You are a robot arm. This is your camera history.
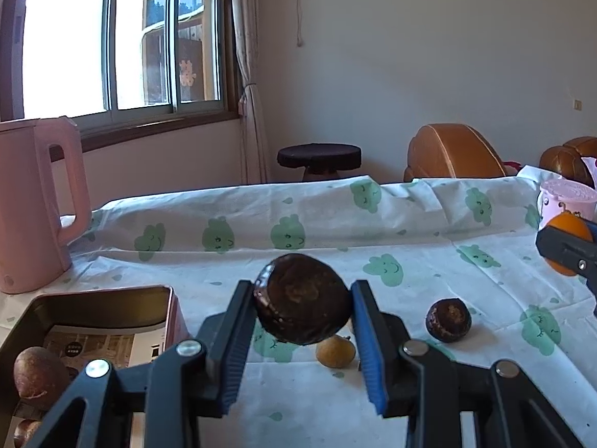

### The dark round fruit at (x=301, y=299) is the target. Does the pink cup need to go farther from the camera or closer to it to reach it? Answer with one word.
Closer.

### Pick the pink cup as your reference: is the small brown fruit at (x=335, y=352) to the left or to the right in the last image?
Left.

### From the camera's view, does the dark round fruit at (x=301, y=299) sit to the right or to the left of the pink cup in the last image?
Left.

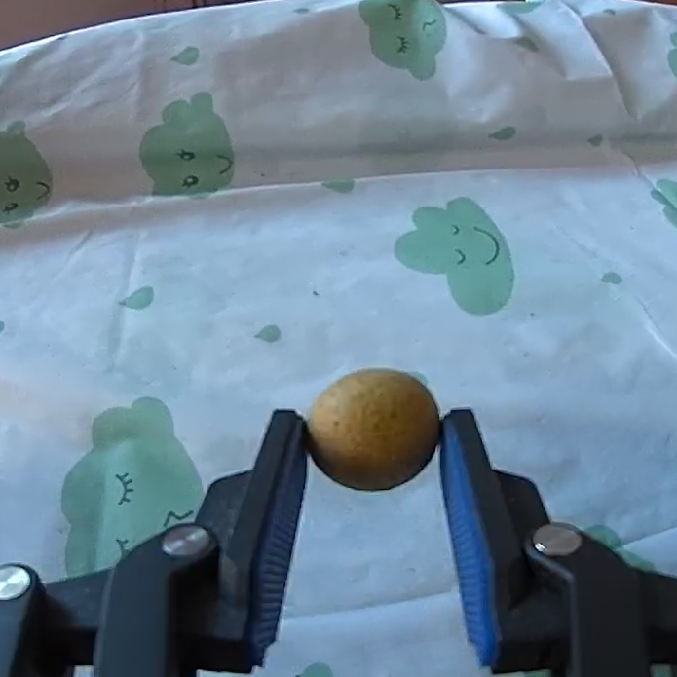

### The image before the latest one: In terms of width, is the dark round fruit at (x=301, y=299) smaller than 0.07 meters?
Yes.

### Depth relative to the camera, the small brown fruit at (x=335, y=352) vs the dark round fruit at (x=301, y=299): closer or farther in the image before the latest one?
Farther.

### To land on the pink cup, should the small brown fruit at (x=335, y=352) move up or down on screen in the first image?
Up.

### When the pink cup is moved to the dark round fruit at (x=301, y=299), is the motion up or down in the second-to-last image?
Down.

